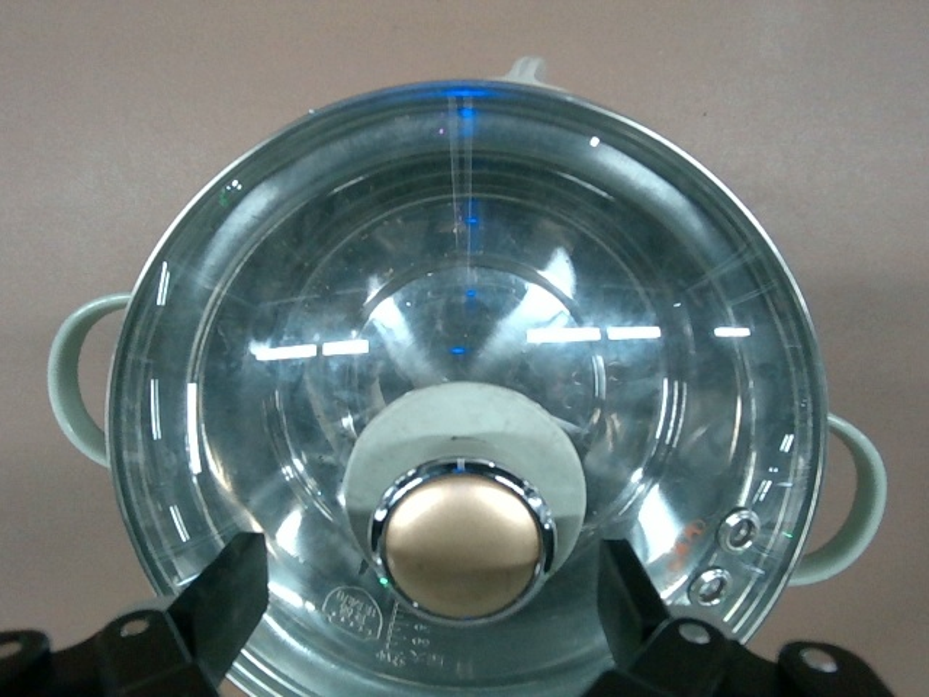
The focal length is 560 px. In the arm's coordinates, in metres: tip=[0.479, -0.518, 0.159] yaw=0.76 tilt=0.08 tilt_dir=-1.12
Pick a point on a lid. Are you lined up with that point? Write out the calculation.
Lid: pixel (485, 233)
Going straight down, the gripper lands at: (433, 567)
Gap right in the picture ~ 0.017 m
Gap up in the picture ~ 0.098 m
Picture right, in the arm's axes = (cos(yaw), sin(yaw)) = (cos(0.76), sin(0.76)) = (0.725, 0.689)
Picture up, in the arm's axes = (-sin(yaw), cos(yaw)) = (-0.689, 0.725)
Move = gap right * picture right + gap up * picture up = 0.017 * (0.725, 0.689) + 0.098 * (-0.689, 0.725) = (-0.055, 0.083) m
Goal = tip + move = (0.479, -0.518) + (-0.055, 0.083) = (0.424, -0.435) m
Distance to move = sqrt((-0.055)**2 + 0.083**2) = 0.100 m
Lined up (within 0.02 m)? 0.100 >= 0.02, so no
